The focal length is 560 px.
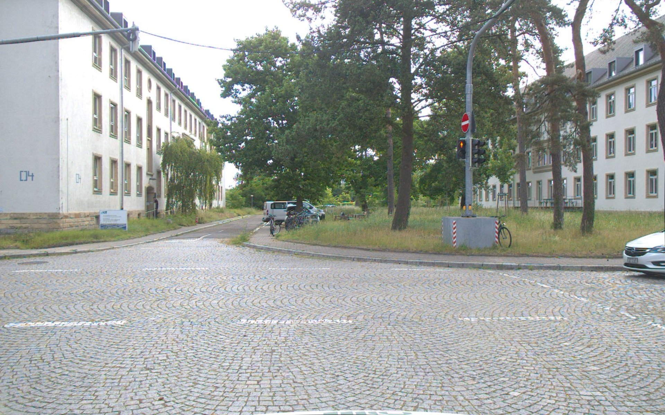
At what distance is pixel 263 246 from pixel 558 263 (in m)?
10.5

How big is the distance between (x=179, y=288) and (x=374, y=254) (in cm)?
840

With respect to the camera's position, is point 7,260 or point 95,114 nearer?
point 7,260

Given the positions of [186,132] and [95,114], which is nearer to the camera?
[95,114]

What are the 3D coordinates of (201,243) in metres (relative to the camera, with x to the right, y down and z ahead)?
(-5.65, 1.55, 23.12)

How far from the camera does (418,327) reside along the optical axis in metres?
7.19

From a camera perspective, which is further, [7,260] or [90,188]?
[90,188]

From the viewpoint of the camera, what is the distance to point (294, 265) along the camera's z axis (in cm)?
1432

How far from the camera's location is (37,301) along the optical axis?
890cm

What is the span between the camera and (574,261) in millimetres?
14979

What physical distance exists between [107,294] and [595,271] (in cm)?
1073

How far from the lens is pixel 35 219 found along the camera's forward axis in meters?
27.4

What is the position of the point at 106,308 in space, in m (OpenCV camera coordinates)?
(-3.42, 1.48, 8.28)

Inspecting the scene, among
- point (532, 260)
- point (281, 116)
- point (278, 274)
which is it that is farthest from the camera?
point (281, 116)

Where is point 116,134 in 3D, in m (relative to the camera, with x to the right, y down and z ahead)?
(-14.35, -4.31, 36.29)

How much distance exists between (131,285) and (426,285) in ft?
18.5

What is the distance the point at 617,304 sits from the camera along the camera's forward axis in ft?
28.6

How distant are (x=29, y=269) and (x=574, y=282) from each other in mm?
12522

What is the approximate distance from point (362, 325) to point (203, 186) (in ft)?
137

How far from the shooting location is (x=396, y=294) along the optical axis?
9.57 m

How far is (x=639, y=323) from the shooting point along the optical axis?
733cm

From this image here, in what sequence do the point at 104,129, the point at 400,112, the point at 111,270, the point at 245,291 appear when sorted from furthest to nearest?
the point at 104,129
the point at 400,112
the point at 111,270
the point at 245,291

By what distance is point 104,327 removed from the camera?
23.2 ft
